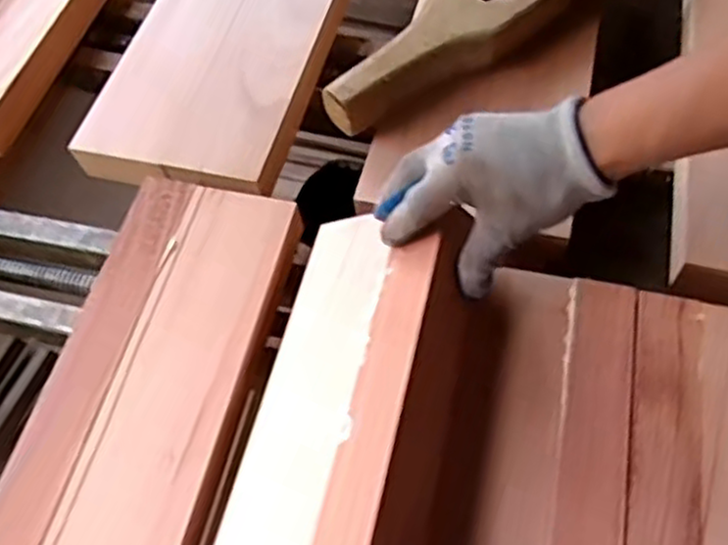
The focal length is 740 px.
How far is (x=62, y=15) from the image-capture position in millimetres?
810

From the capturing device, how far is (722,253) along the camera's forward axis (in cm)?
56.5

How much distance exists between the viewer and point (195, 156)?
0.660 meters

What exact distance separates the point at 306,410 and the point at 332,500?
0.375ft

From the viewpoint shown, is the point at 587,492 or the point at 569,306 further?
the point at 569,306

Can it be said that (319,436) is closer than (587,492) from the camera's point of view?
No

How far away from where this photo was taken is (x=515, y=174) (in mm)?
459

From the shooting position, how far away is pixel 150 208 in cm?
62.7

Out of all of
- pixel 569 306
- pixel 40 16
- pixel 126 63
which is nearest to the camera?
pixel 569 306

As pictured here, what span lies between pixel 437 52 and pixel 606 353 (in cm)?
28.8

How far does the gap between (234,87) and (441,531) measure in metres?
0.434

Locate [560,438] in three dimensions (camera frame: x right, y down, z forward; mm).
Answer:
(138, 114, 523)

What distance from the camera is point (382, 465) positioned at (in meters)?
0.470

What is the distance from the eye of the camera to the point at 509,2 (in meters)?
0.639

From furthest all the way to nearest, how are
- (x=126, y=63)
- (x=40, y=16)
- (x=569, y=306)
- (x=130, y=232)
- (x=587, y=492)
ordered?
(x=40, y=16) → (x=126, y=63) → (x=130, y=232) → (x=569, y=306) → (x=587, y=492)

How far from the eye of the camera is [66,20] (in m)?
0.815

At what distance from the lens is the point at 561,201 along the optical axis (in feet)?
1.518

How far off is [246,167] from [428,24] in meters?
0.205

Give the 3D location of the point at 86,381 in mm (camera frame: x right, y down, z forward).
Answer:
(-199, 76, 563)

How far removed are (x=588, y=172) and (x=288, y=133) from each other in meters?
0.307

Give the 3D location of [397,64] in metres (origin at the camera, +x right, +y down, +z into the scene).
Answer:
(0.029, -0.181, 0.620)

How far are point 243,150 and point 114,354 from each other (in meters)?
0.202
